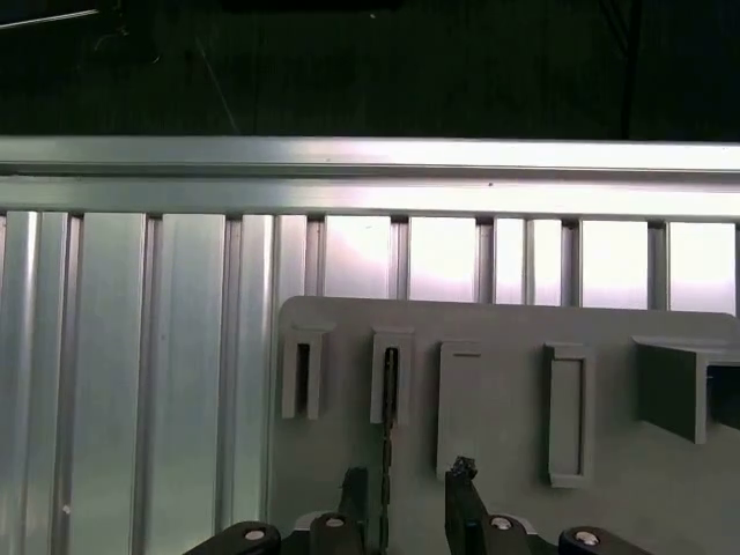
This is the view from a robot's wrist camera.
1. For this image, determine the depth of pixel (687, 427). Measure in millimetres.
168 millimeters.
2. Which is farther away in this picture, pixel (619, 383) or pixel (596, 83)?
Pixel (596, 83).
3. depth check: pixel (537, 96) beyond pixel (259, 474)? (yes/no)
Yes.
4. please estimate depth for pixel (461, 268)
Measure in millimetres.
214 millimeters.
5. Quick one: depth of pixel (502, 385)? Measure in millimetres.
204 millimeters.
